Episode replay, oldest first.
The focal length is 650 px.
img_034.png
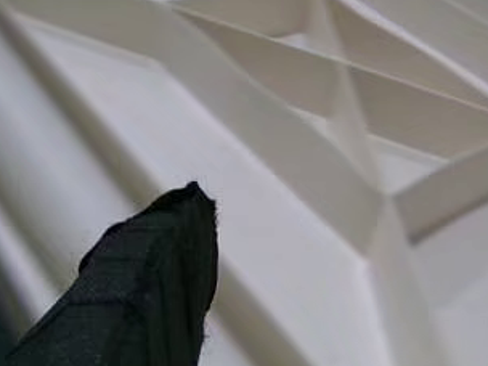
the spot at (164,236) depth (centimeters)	8.6
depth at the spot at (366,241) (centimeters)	23.4
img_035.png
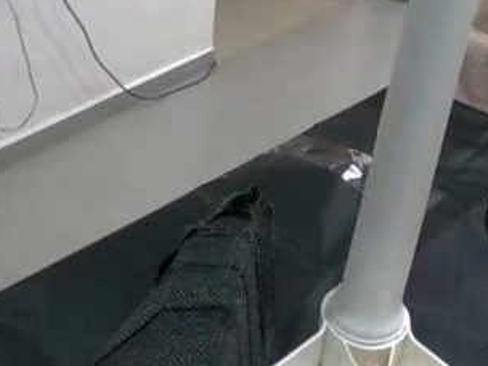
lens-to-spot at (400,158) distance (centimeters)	28.9
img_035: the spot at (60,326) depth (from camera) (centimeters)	41.0
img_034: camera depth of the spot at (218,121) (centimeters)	28.3
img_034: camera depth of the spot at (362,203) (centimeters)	24.0
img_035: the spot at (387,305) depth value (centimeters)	33.4
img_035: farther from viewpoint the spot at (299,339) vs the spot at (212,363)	spot at (299,339)
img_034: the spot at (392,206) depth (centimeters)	23.2
